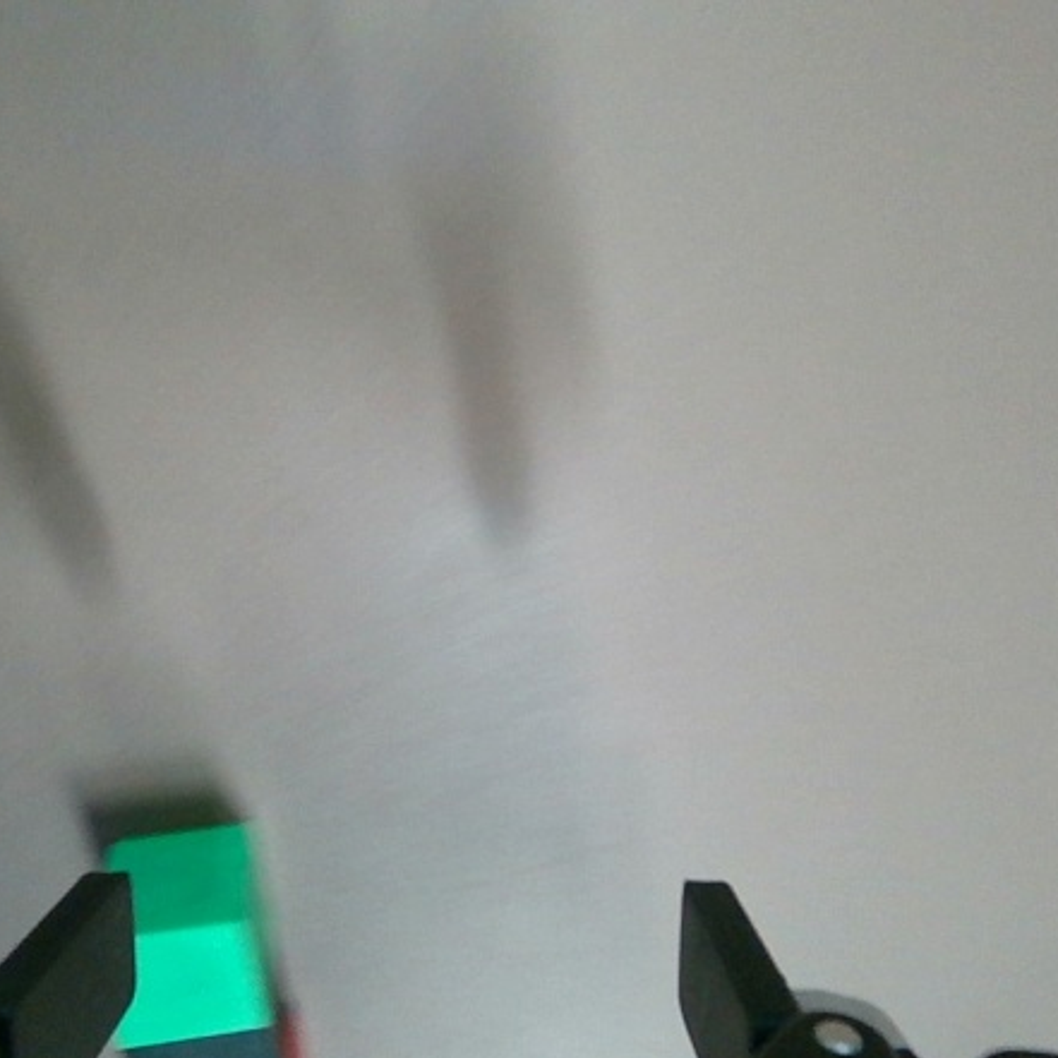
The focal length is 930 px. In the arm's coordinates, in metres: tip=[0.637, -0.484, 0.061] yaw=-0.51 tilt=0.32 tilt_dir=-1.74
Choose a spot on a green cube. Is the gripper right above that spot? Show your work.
Green cube: pixel (202, 965)
Where the gripper would land: (394, 741)
Gap right in the image ≈ -0.046 m
Gap up in the image ≈ -0.036 m
Image right, in the arm's axes = (cos(yaw), sin(yaw)) = (cos(-0.51), sin(-0.51)) = (0.873, -0.488)
Image up, in the arm's axes = (-sin(yaw), cos(yaw)) = (0.488, 0.873)
Move = gap right × image right + gap up × image up = -0.046 × (0.873, -0.488) + (-0.036) × (0.488, 0.873) = (-0.058, -0.009) m
Target = tip + move = (0.637, -0.484) + (-0.058, -0.009) = (0.579, -0.493) m
Distance to move = √((-0.058)² + (-0.009)²) = 0.059 m
Lined up (within 0.02 m)? 0.059 ≥ 0.02, so no
